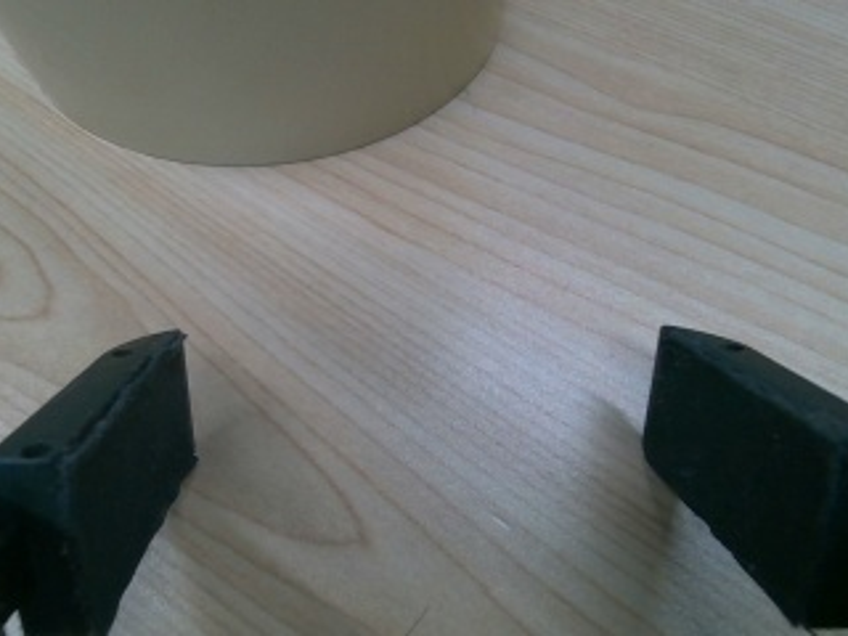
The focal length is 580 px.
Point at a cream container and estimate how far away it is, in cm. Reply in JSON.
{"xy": [261, 80], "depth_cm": 11.3}
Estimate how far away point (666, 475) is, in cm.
9.2
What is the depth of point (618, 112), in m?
0.141
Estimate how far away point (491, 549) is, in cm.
9.3
